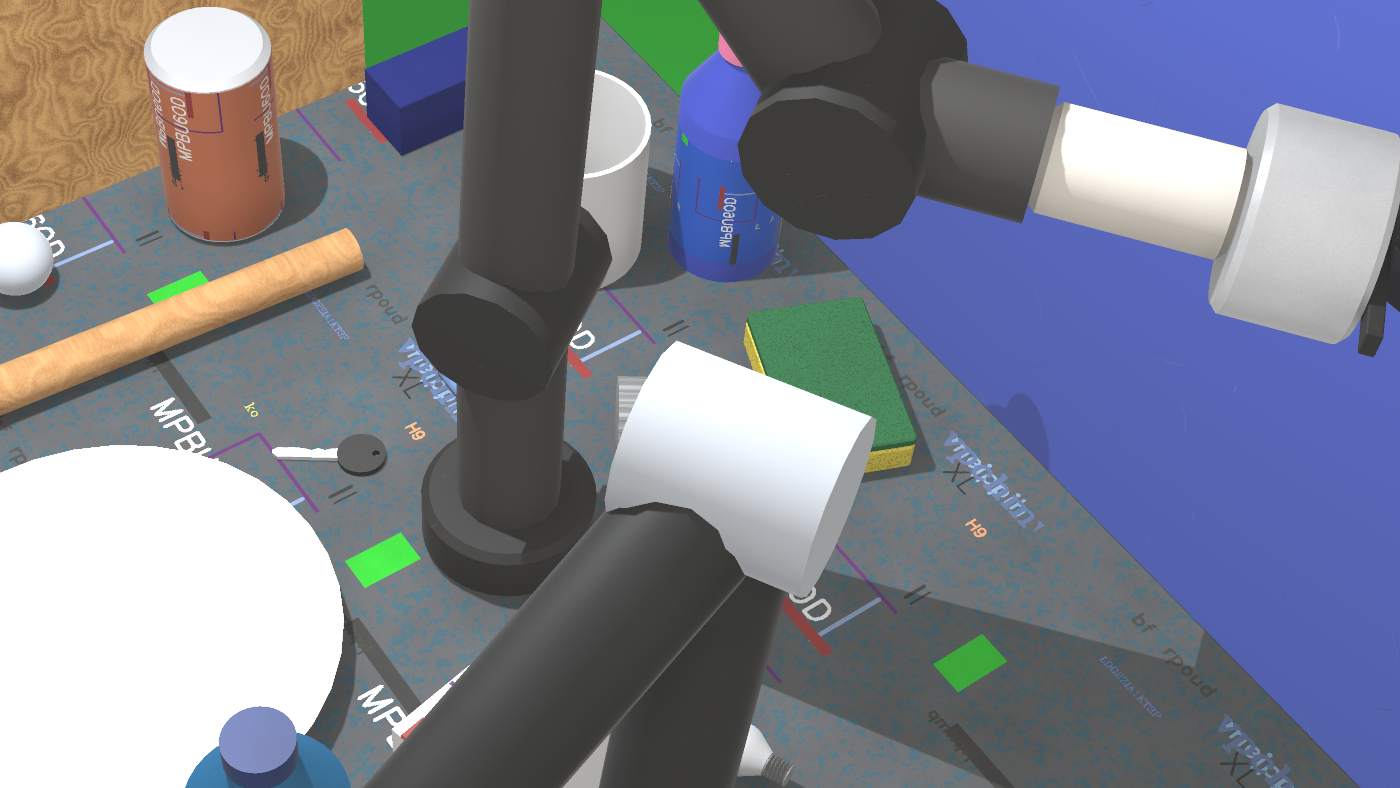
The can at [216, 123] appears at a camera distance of 1.2 metres.
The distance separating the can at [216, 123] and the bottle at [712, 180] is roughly 0.3 metres.
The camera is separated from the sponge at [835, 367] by 1.2 metres.
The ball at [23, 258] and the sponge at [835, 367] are 0.4 metres apart.
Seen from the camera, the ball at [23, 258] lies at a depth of 1.2 metres.
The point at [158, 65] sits 1.2 metres from the camera.
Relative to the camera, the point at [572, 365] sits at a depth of 1.2 metres.
